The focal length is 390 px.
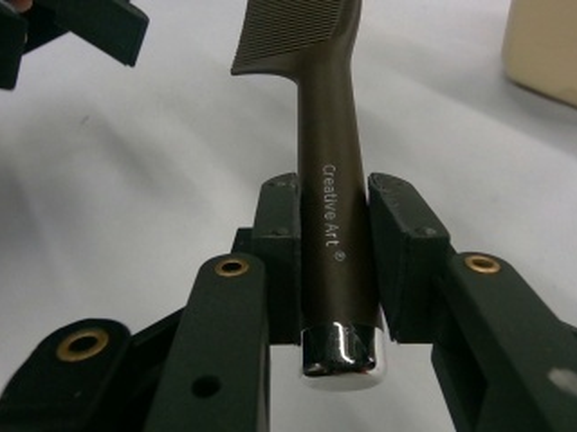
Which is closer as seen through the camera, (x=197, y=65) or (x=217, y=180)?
(x=217, y=180)

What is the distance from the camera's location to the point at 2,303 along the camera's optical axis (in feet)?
0.677

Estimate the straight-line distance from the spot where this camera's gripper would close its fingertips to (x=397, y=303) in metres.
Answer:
0.038

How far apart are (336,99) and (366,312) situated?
6.3 centimetres

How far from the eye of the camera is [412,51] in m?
0.257

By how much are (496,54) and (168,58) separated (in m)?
0.240

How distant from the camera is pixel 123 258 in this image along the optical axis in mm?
206

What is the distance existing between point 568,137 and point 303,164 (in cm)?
16.4

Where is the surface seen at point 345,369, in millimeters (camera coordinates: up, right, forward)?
(-29, 11, 74)

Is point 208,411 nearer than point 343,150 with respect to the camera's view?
Yes

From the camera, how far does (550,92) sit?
0.197 m

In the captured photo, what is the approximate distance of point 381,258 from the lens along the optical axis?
0.280 ft

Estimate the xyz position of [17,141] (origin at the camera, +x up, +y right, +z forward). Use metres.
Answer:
(0.054, -0.196, 0.290)

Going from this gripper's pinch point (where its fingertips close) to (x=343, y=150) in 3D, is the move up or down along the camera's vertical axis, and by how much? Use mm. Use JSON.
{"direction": "up", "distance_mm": 23}

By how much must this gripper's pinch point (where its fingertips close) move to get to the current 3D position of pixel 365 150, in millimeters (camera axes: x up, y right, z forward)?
(43, 28, 102)

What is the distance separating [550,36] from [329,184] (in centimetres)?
16.0

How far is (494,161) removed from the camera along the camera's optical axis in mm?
190

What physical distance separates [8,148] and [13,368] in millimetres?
175

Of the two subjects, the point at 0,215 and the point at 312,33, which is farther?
the point at 0,215

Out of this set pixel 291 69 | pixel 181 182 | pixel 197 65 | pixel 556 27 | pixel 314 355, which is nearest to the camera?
pixel 314 355

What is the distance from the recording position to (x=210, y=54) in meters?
0.305

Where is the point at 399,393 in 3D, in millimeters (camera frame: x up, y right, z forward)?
(-65, 40, 140)

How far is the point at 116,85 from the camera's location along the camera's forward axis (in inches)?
12.08

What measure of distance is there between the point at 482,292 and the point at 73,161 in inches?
10.61

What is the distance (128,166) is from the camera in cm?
24.7

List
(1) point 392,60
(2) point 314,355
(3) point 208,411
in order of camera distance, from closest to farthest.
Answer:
1. (3) point 208,411
2. (2) point 314,355
3. (1) point 392,60

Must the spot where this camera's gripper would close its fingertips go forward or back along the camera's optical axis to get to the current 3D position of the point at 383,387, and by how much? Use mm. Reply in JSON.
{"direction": "forward", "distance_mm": 31}
